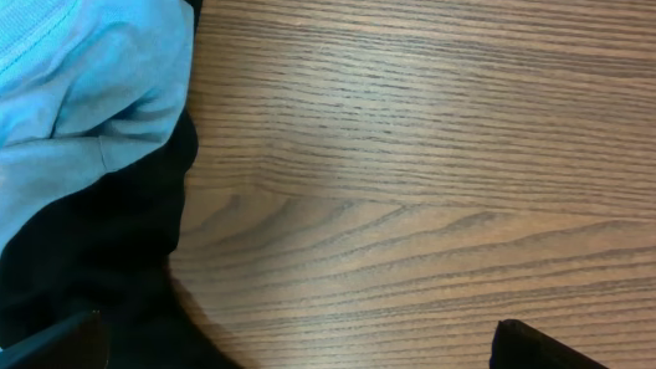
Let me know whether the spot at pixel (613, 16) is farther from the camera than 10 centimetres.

Yes

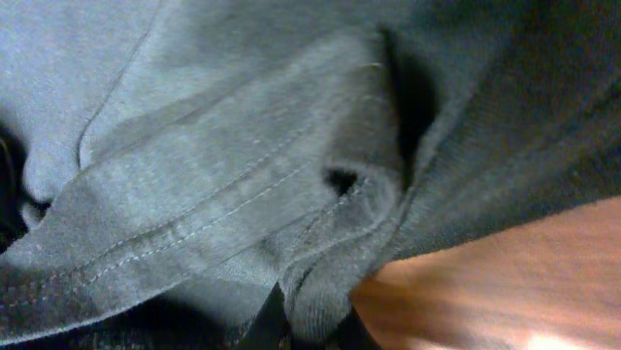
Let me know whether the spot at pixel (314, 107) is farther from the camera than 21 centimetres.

No

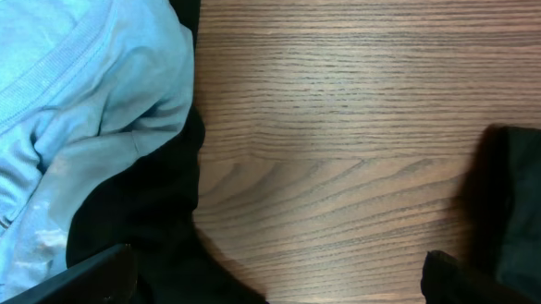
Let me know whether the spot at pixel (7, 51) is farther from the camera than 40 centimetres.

No

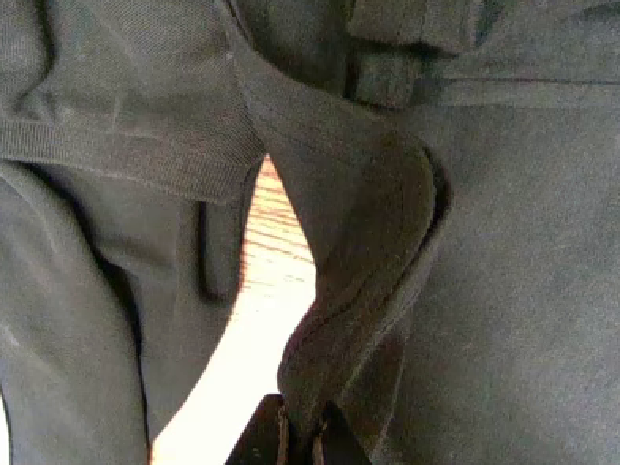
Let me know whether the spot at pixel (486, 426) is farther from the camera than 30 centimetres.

No

